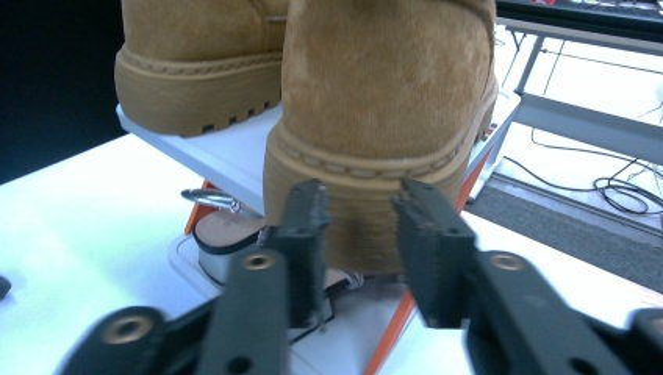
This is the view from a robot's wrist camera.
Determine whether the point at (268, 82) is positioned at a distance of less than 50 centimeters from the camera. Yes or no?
Yes

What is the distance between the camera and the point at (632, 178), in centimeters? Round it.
Roughly 166 centimeters

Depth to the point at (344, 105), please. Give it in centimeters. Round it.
Roughly 13 centimeters

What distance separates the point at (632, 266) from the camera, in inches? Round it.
Roughly 49 inches

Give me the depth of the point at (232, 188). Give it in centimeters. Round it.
Roughly 19 centimeters

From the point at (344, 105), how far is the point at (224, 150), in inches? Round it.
Roughly 4 inches

